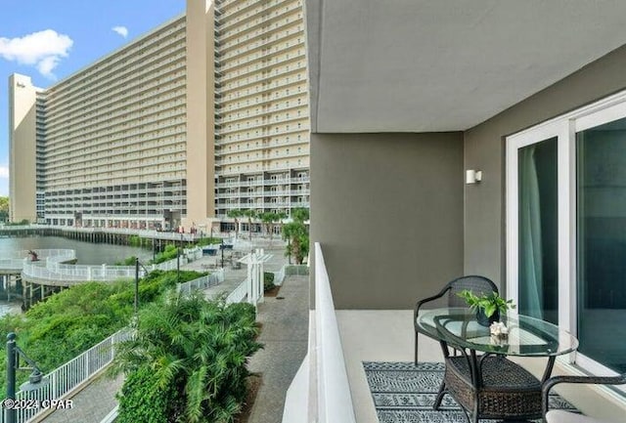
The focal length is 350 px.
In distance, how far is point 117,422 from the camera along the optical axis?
4898mm

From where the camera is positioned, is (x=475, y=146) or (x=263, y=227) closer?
(x=475, y=146)

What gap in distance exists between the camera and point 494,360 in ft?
6.27

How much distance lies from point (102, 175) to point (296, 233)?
150ft

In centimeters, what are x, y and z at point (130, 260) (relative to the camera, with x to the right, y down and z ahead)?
(-1156, 310, 2216)

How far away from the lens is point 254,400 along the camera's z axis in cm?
548

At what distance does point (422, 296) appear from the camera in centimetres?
408

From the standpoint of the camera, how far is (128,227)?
46.9 meters

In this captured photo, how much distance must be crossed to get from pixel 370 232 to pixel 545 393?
2807 mm

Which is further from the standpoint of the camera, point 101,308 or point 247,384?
point 101,308

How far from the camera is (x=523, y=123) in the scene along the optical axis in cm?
292

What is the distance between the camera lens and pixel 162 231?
4316cm

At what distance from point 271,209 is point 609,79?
1456 inches

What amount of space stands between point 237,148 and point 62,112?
37721mm

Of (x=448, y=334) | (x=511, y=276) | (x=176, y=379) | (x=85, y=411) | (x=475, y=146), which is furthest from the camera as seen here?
(x=85, y=411)

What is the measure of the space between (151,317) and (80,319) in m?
7.13

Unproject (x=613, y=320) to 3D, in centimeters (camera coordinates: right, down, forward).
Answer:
(189, 69, 219)

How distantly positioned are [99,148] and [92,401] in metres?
56.9

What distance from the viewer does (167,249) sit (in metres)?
27.3

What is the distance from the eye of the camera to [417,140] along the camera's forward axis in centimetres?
411

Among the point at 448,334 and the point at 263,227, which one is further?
the point at 263,227

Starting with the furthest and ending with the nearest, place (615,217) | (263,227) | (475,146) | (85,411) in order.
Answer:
(263,227), (85,411), (475,146), (615,217)

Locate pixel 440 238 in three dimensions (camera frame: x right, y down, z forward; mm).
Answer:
(1496, 321, 4098)
